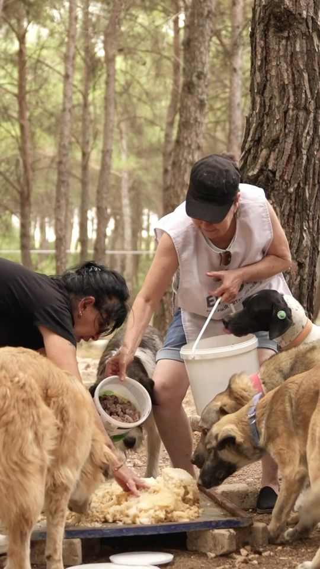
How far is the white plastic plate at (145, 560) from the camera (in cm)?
441.8
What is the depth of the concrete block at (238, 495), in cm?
562.1
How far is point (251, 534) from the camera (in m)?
4.738
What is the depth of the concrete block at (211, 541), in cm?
459.4
